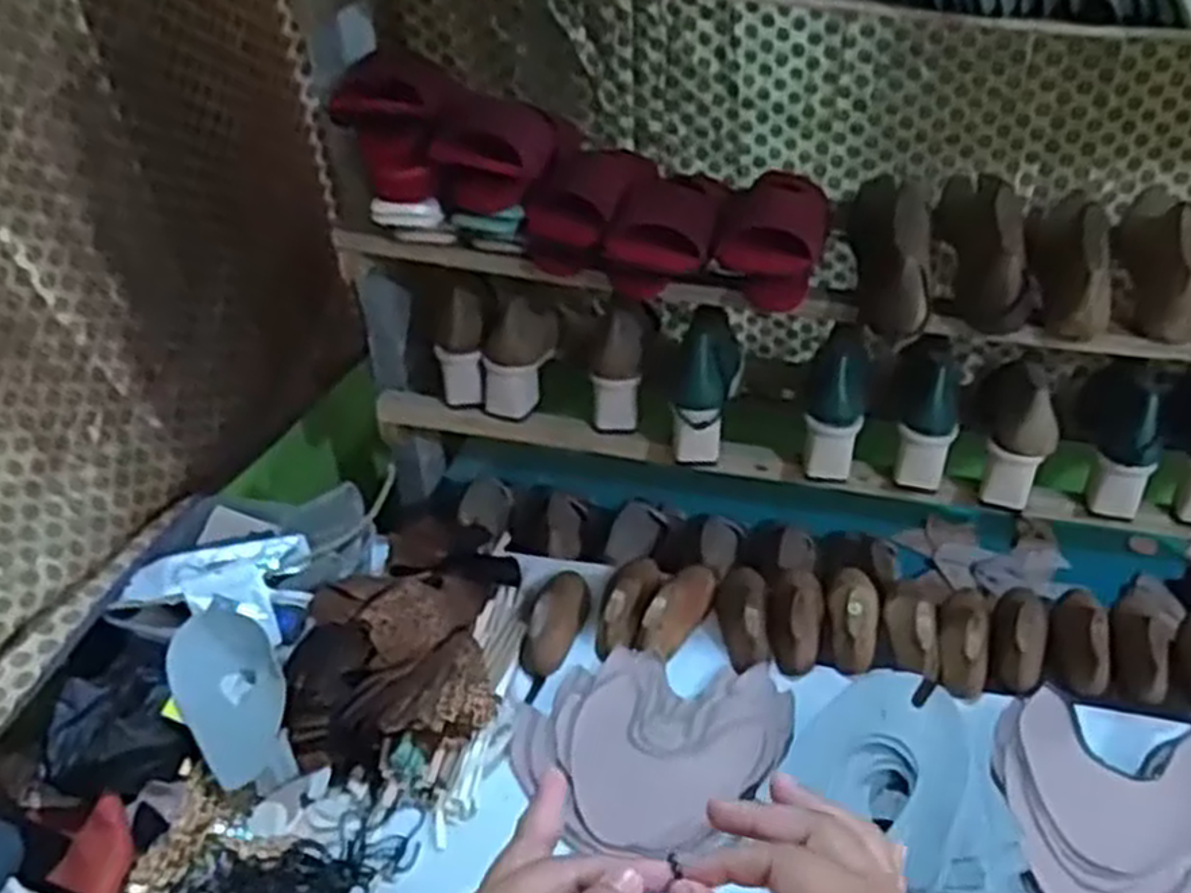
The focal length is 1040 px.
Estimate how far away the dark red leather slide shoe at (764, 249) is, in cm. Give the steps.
Opposite edges: (799, 174), (752, 305)
Physical span across the view ≈ 13.2 cm
Apparent span = √((799 - 752)² + (305 - 174)²) = 139 px
Depth = focal length · physical span / apparent span = 1040 · 13.2 / 139 = 98.8 cm
